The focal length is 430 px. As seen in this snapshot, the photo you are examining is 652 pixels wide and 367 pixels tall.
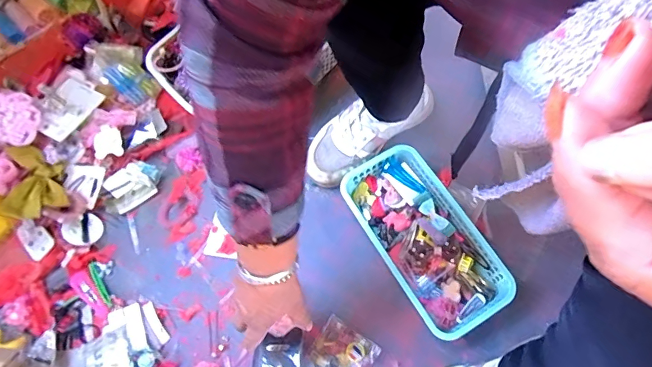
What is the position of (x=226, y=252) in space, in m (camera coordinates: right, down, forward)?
(-0.145, 0.101, 0.653)

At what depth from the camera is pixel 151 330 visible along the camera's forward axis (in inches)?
24.34

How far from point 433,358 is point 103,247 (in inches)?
20.04

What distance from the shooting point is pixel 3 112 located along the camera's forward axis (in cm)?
69.9

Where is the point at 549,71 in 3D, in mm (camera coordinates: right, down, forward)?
(67, -34, 124)

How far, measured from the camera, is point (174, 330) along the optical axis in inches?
24.48

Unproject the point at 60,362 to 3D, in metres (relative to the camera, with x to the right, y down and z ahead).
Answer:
(-0.347, 0.236, 0.604)

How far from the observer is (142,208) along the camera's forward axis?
2.283ft

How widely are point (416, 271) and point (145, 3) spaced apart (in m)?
0.697

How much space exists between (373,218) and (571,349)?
328 mm

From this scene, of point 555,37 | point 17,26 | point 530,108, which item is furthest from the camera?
point 17,26

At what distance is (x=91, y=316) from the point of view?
627 mm

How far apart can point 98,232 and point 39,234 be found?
0.076 metres

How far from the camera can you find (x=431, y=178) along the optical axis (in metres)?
0.629

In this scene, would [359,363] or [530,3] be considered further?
[359,363]

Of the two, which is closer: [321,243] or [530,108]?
[530,108]

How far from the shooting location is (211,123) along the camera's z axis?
318 millimetres

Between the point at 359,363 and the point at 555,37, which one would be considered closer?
the point at 555,37

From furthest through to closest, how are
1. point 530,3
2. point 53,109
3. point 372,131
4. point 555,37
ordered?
point 53,109 > point 372,131 > point 530,3 > point 555,37

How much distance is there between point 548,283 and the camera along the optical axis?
0.590 meters

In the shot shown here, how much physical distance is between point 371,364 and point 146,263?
0.362 metres

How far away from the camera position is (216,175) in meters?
0.366

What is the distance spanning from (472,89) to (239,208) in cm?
49.2
